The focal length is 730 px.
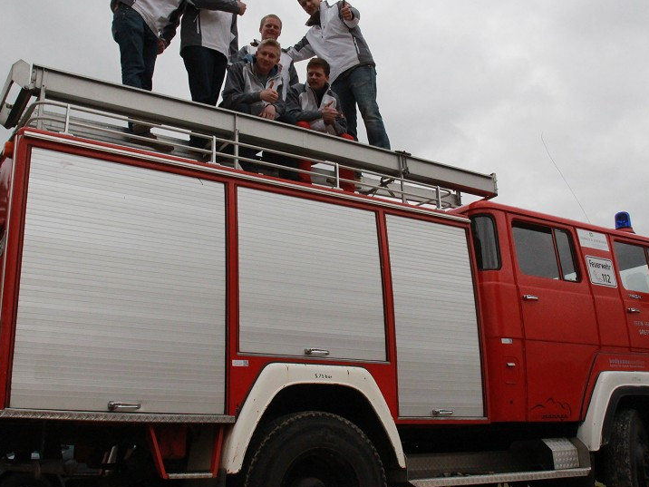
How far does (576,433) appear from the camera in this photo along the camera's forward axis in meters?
6.73

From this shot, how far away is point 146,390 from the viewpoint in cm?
441

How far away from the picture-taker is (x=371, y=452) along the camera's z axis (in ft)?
16.6

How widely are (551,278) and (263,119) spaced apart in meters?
3.21

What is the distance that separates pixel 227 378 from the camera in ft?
15.4

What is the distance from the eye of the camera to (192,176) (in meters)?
5.00

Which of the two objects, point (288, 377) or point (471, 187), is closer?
point (288, 377)

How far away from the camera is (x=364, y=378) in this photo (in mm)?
5220

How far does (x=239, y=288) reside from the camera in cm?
492

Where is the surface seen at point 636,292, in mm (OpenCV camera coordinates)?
(3349, 523, 7745)

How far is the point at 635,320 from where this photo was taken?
24.7 feet

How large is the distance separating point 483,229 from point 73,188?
12.4 ft

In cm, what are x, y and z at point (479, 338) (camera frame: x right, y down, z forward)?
(132, 81, 620)

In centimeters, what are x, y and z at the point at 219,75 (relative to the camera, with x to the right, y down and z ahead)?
(-100, -160, 688)

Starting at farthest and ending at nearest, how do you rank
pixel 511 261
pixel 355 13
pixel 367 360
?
pixel 355 13, pixel 511 261, pixel 367 360

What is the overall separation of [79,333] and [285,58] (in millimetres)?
4821

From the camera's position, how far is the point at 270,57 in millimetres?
7083

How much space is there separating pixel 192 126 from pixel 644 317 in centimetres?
519

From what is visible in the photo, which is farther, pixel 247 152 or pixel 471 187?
pixel 471 187

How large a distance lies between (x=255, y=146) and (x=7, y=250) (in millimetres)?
2052

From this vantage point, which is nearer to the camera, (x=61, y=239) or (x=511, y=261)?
(x=61, y=239)

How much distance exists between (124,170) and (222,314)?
1136 mm

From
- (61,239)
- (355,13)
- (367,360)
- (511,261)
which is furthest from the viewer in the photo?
(355,13)
